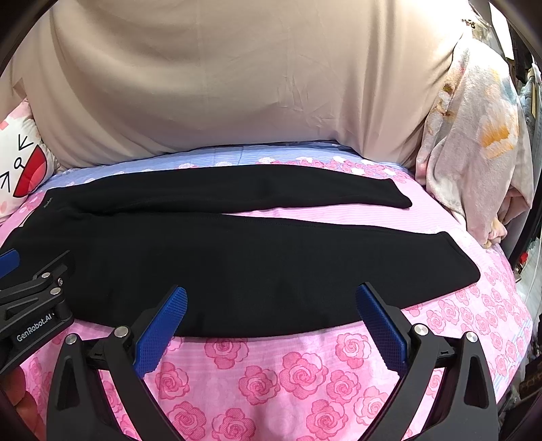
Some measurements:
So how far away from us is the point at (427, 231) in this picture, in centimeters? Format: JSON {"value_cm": 31.5}
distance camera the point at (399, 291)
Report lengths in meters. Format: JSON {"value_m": 0.199}
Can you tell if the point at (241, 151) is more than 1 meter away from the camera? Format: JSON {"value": false}
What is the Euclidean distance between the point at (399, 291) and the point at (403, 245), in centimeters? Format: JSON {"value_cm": 8.8}
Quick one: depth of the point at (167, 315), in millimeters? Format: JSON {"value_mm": 87}
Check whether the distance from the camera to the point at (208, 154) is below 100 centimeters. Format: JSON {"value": true}
